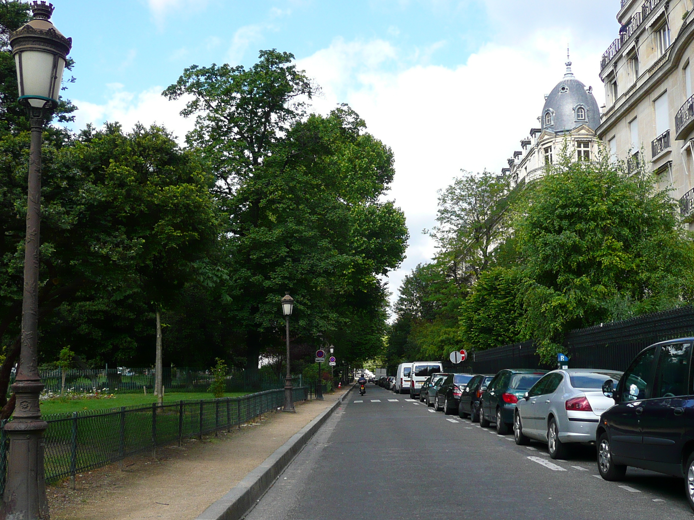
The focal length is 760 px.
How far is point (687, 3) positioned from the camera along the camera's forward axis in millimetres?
28892

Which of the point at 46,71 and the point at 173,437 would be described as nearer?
the point at 46,71

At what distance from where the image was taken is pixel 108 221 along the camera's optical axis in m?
11.4

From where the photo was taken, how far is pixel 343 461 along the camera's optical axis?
13.0 m

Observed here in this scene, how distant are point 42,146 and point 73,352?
104 feet

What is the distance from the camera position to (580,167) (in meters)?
24.5

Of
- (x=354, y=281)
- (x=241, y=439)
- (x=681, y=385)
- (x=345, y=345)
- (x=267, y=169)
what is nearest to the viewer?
(x=681, y=385)

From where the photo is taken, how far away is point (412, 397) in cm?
4784

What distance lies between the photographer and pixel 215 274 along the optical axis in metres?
19.5

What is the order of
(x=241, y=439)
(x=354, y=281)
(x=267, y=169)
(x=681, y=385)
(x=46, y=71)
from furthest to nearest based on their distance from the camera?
(x=354, y=281) > (x=267, y=169) > (x=241, y=439) > (x=681, y=385) > (x=46, y=71)

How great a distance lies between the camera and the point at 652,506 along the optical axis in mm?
8214

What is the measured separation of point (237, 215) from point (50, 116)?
21.5 m

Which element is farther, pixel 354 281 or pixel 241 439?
pixel 354 281

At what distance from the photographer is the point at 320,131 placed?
115 feet

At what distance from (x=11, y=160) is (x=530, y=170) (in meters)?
69.7

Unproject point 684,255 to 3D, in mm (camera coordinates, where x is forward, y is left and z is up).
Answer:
(22807, -10102, 125)

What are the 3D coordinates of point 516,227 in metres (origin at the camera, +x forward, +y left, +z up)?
(25.75, -5.73, 1.10)

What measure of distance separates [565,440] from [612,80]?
95.8 feet

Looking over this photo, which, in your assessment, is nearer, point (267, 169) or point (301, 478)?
point (301, 478)

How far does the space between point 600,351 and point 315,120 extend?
18.9m

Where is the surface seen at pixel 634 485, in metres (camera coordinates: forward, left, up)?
(9.76, -3.67, -2.88)

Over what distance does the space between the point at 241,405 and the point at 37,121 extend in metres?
13.0

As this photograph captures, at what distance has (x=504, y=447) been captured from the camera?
14718 mm
